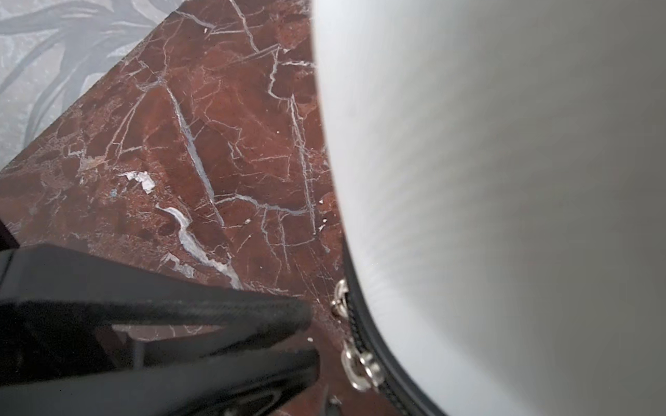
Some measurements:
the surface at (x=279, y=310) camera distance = 11 cm
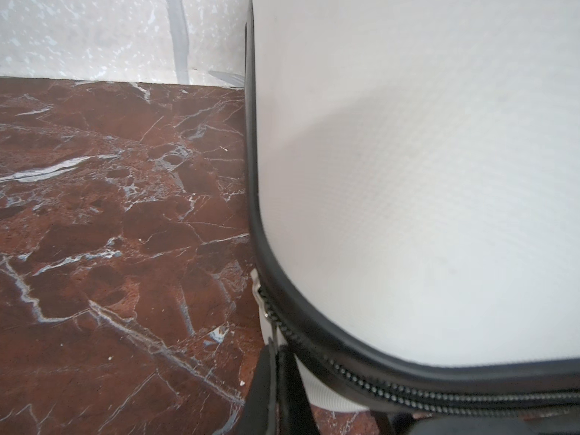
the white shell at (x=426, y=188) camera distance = 5 cm
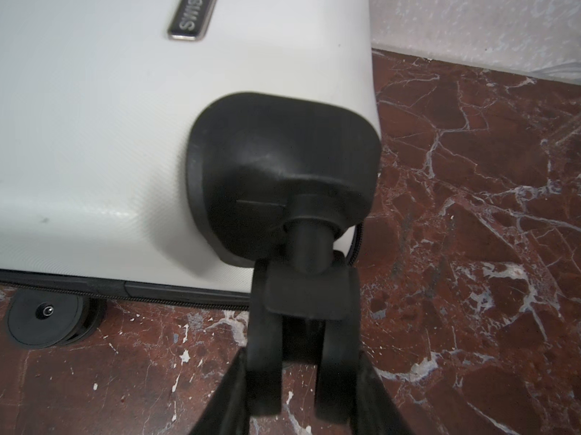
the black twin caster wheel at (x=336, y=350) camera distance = 7 cm
